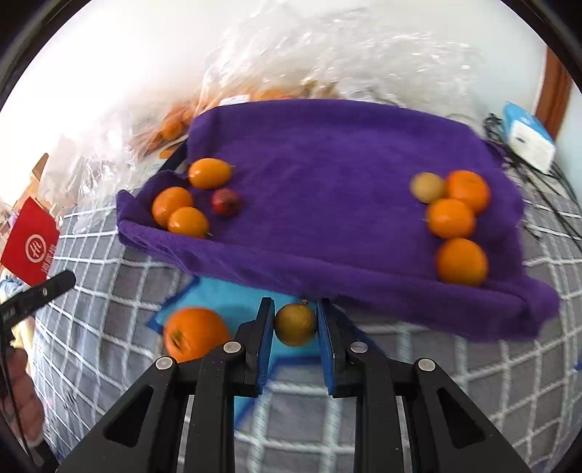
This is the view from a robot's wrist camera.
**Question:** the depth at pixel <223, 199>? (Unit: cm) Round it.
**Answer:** about 17 cm

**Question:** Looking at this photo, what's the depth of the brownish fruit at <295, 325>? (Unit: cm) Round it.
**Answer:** about 10 cm

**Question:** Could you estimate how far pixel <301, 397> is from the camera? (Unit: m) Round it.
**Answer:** about 0.11 m

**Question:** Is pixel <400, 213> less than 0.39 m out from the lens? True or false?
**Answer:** true

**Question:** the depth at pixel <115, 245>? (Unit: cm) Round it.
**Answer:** about 19 cm

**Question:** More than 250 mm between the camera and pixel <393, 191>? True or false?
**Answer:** false

